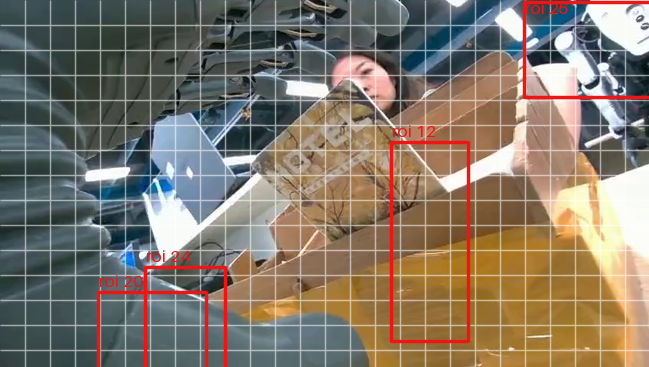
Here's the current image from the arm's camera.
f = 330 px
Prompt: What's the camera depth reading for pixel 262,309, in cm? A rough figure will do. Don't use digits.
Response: sixteen centimetres

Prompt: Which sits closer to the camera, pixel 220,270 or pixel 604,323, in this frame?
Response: pixel 604,323

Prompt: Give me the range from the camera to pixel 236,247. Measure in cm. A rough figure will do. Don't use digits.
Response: ninety-eight centimetres

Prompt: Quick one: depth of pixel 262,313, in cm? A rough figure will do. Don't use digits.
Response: sixteen centimetres

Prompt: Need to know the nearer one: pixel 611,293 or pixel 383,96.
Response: pixel 611,293

